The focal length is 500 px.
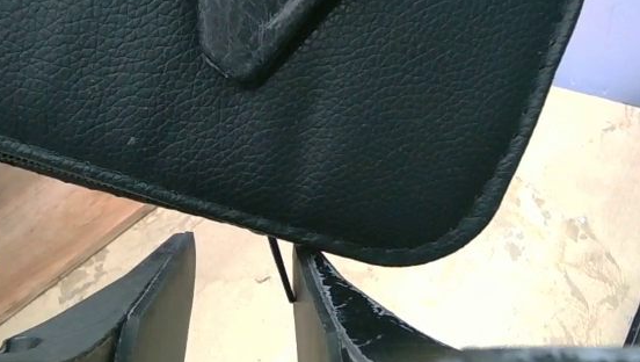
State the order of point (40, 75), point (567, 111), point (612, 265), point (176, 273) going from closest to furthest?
point (40, 75), point (176, 273), point (612, 265), point (567, 111)

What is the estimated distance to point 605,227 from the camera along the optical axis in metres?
0.470

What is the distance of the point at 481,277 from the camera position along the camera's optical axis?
437mm

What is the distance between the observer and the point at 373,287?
0.435 metres

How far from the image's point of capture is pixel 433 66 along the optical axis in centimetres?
10.7

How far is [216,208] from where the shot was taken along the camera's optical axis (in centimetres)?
10.6

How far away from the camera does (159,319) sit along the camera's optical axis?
0.343ft

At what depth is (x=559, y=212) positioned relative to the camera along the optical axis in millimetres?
486

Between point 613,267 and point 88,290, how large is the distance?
18.01 inches

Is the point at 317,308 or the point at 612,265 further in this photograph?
the point at 612,265

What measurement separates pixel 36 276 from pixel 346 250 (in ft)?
1.430

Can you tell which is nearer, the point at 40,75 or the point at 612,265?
the point at 40,75

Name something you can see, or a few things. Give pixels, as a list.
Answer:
- thin black strand (281, 270)

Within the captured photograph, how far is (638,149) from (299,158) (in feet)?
1.806

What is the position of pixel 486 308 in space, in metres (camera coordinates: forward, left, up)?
(0.415, -0.131, -0.101)

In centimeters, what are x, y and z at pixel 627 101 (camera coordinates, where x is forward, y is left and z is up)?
(64.6, -37.6, 9.8)

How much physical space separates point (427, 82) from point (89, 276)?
440 millimetres

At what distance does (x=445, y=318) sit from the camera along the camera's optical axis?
40.9 centimetres
